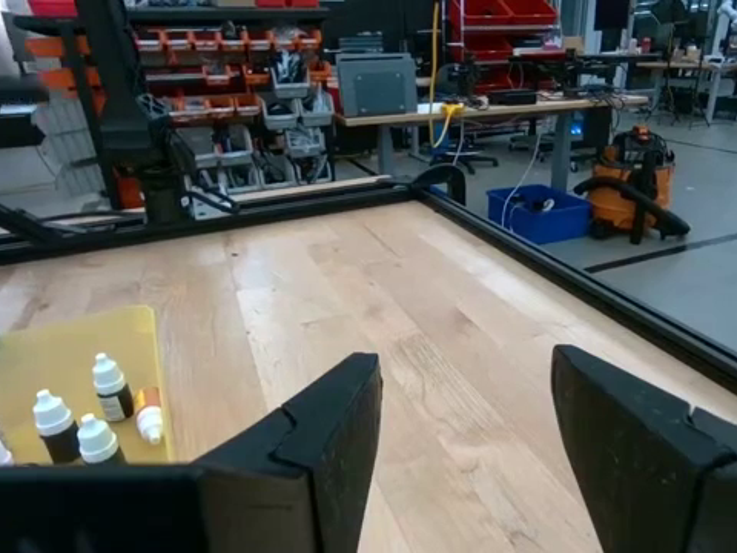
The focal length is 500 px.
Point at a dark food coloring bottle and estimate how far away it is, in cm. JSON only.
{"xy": [115, 397], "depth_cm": 31.7}
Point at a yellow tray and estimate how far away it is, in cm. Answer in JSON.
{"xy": [3, 367], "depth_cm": 31.5}
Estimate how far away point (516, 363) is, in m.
0.38
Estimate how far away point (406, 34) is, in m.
3.62
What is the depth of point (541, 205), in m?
2.95
